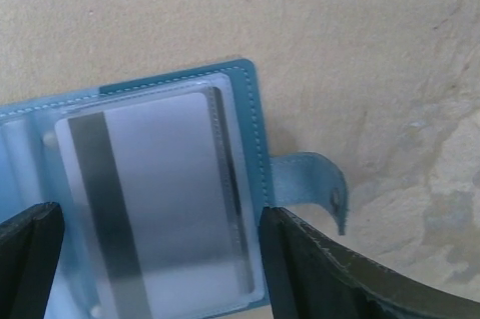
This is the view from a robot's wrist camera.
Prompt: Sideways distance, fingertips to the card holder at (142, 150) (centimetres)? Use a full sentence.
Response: The lateral shift required before the jaws line up with the card holder at (142, 150) is 0.7 cm left.

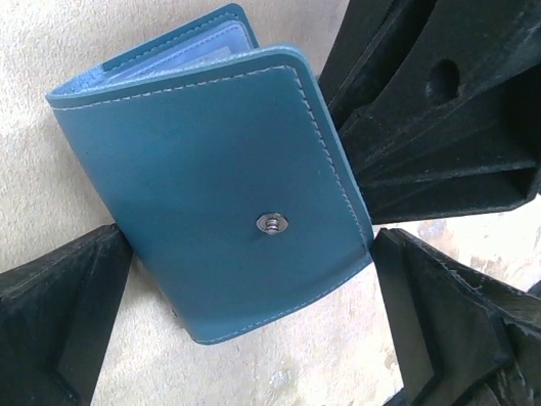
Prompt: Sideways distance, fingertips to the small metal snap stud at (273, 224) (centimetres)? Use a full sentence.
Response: The lateral shift required before the jaws line up with the small metal snap stud at (273, 224) is 0.7 cm right.

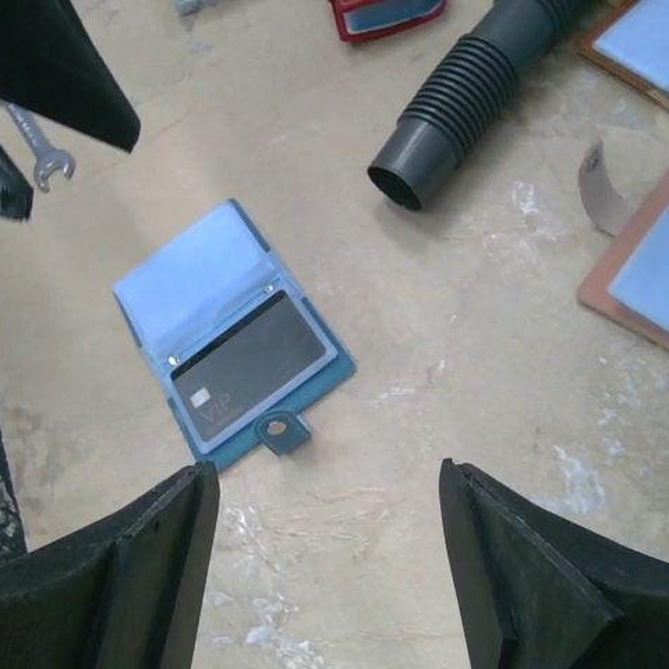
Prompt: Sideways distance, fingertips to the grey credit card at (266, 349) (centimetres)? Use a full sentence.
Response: The lateral shift required before the jaws line up with the grey credit card at (266, 349) is 3.5 cm left.

